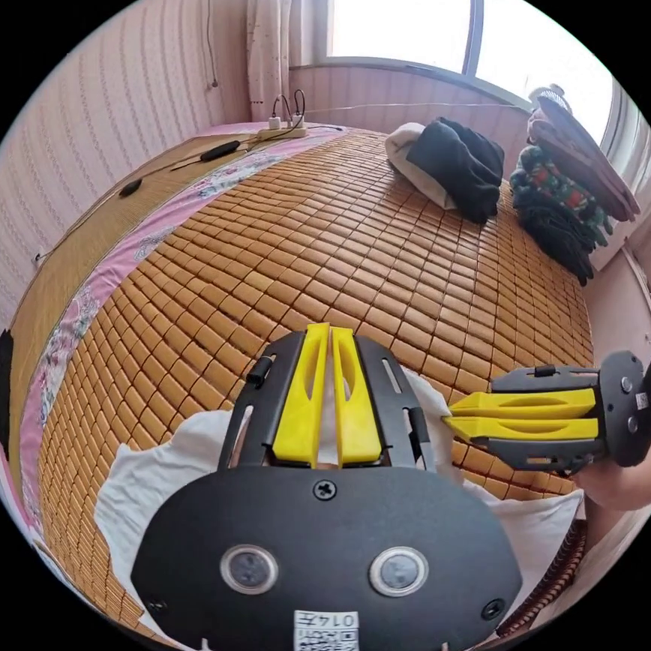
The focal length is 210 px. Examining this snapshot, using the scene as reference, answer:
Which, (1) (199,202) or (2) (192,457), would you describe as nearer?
(2) (192,457)

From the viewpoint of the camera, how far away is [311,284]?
242 mm

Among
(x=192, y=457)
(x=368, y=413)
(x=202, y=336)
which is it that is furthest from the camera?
(x=202, y=336)

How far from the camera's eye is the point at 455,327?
0.704 ft

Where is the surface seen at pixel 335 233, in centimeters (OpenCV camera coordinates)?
(1.4, -13.2, 28.8)

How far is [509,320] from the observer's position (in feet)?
0.703

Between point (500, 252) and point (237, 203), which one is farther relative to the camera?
point (237, 203)

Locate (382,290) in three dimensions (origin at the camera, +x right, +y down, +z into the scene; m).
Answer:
(0.067, -0.041, 0.238)

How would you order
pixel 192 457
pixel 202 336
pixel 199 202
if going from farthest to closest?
pixel 199 202 → pixel 202 336 → pixel 192 457

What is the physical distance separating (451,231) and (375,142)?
51.1cm

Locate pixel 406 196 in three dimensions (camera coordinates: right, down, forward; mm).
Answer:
(155, -248, 345)

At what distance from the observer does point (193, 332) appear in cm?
21.4

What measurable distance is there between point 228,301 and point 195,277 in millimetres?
78

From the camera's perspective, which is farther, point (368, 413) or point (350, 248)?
point (350, 248)

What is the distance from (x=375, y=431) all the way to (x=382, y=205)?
36.9 centimetres

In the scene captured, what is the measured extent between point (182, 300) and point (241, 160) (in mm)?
505

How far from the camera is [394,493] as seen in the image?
0.144 ft

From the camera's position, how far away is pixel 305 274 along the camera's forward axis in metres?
0.251

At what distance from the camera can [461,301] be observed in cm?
23.0

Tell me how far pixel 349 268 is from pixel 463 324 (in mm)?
152

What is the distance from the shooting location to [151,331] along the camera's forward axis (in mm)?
214

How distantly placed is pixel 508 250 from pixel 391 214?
232mm

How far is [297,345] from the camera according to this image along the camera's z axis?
4.01 inches
